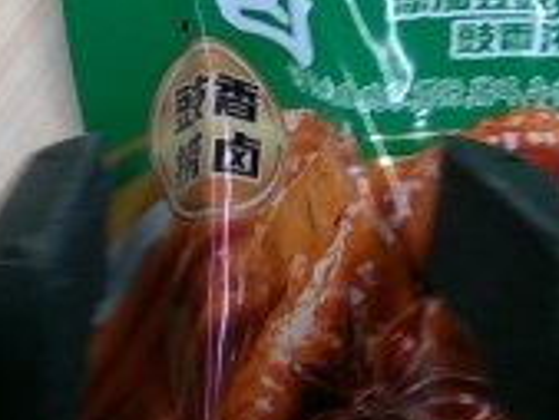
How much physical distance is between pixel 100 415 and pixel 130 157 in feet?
0.107

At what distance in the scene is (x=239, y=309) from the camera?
83mm

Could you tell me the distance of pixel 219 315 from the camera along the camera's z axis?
8.3cm

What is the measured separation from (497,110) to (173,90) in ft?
0.143

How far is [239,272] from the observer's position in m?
0.084

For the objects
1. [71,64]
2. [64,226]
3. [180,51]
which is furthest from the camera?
[71,64]

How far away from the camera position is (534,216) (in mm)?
75

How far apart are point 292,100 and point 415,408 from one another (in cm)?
4.6

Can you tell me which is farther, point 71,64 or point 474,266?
point 71,64

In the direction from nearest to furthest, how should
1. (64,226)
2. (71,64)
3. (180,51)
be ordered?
(64,226) < (180,51) < (71,64)

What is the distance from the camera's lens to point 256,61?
10.7 cm

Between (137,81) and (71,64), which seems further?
(71,64)

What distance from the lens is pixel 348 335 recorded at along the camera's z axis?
3.37 inches

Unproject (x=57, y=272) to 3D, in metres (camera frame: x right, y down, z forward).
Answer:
(-0.022, 0.006, 0.069)

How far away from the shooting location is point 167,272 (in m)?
0.086

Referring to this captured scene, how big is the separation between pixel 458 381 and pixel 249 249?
1.09 inches

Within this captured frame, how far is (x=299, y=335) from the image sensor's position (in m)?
0.083

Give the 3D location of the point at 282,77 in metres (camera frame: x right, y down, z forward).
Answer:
(0.000, -0.020, 0.107)

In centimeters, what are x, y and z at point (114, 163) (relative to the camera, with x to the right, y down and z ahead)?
(-2.2, -0.6, 9.5)

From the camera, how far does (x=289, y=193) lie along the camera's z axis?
0.098m

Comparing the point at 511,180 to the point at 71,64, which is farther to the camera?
the point at 71,64

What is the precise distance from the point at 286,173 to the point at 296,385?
3.2cm
